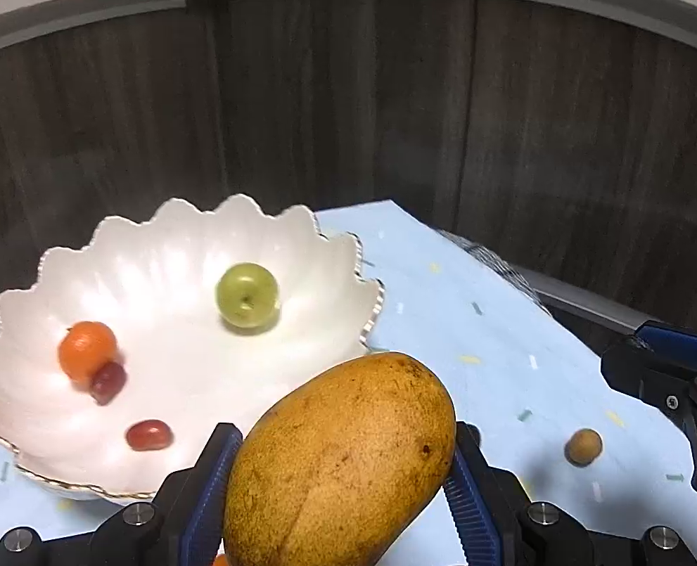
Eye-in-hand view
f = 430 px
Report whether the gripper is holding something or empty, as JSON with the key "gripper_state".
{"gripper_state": "holding something"}

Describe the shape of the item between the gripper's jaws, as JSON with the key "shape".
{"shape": "oval"}

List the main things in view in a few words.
Bowl, assorted fruit, blue cloth, gripper, dark wooden panels

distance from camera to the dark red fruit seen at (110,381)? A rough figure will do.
Approximately 258 mm

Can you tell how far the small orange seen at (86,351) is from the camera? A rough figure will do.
Approximately 250 mm

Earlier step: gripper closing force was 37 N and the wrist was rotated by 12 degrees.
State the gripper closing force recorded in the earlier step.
The gripper closing force was 37 N.

